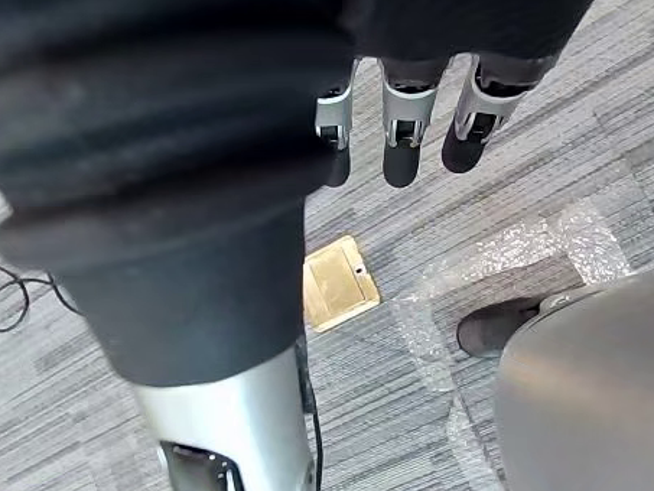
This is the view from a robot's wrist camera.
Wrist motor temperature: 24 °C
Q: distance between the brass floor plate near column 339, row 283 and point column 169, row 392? roughly 59.5 cm
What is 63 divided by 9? 63 divided by 9 is 7.
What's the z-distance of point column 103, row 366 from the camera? roughly 77.1 cm
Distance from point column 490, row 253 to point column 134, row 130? roughly 59.3 cm
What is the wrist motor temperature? 24 °C
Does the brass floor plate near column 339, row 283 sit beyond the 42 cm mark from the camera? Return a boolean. true
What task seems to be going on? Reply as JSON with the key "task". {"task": "unclear; no object is visibly being handled"}
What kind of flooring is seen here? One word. Carpet
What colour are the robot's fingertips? Black
